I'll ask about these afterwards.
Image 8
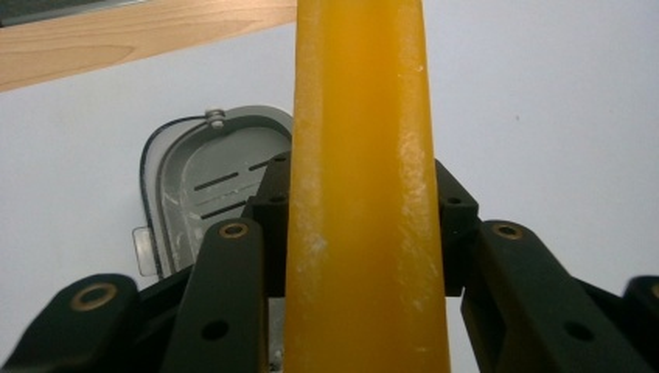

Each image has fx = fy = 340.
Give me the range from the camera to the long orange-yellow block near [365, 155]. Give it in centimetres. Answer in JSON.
{"estimate_cm": 7.6}
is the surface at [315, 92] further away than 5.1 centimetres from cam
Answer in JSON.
{"estimate": true}
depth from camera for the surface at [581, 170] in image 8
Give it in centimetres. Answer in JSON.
{"estimate_cm": 26.2}
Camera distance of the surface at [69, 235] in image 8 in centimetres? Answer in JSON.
{"estimate_cm": 18.6}
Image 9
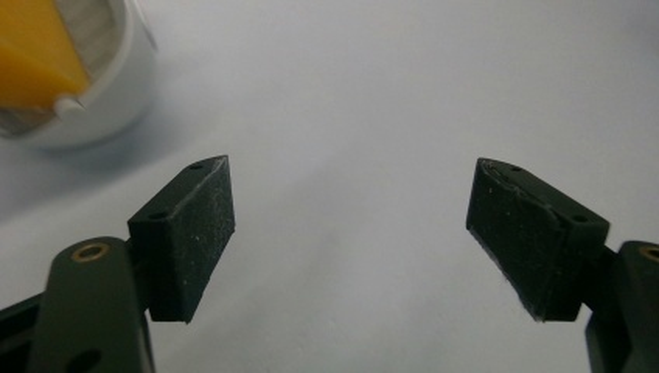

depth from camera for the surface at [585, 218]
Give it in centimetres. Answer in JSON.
{"estimate_cm": 7.2}
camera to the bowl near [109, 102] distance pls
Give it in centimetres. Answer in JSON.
{"estimate_cm": 14.8}
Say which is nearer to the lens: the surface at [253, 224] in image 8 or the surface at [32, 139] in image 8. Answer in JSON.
{"estimate": "surface at [253, 224] in image 8"}
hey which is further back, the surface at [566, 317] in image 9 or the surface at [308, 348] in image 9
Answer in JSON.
{"estimate": "surface at [308, 348] in image 9"}
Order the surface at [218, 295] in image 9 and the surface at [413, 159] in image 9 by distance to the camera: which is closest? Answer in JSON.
{"estimate": "surface at [218, 295] in image 9"}
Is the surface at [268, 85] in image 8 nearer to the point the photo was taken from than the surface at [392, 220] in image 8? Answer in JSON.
{"estimate": false}
